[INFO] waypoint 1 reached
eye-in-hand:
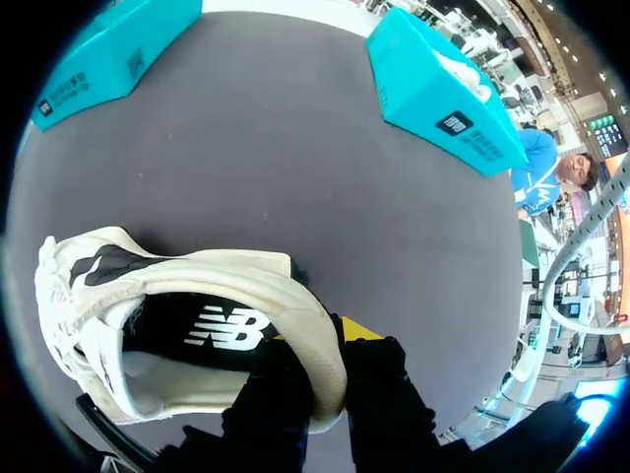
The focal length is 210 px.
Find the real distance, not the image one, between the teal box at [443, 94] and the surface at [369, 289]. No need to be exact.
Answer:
~28 cm
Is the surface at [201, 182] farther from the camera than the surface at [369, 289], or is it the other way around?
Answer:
the surface at [369, 289]
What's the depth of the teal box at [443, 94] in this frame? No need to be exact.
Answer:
~20 cm
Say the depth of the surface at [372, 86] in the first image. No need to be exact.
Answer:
~29 cm
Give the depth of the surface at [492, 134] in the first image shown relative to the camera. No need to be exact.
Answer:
~25 cm
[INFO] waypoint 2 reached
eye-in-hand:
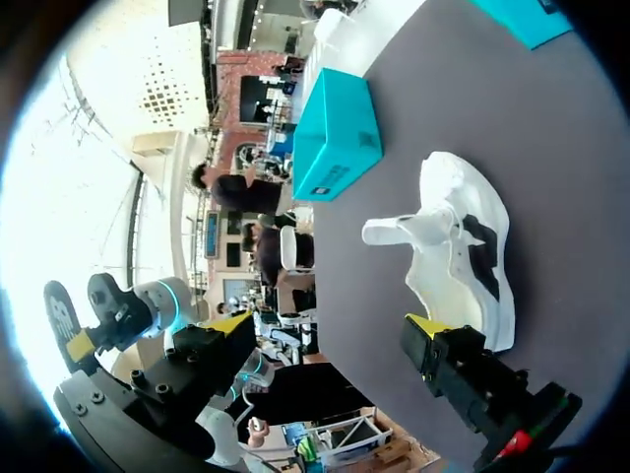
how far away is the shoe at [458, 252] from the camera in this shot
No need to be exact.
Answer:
~17 cm
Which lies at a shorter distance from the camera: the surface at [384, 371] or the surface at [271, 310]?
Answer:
the surface at [384, 371]
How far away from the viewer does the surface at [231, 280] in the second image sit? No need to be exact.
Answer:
~664 cm
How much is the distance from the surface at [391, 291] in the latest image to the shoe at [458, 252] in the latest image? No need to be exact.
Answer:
~27 cm
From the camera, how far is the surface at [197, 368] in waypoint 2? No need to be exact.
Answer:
~5 cm
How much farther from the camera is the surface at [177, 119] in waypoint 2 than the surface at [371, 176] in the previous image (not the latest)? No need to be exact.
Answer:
473 cm
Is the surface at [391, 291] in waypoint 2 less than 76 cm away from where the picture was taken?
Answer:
yes
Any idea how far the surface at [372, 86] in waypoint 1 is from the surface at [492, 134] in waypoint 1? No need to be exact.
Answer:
~24 cm
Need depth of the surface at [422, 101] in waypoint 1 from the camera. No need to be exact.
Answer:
~22 cm
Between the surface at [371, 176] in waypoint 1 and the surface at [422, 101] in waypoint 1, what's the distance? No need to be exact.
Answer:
~14 cm
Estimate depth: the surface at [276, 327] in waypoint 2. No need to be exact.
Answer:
~302 cm
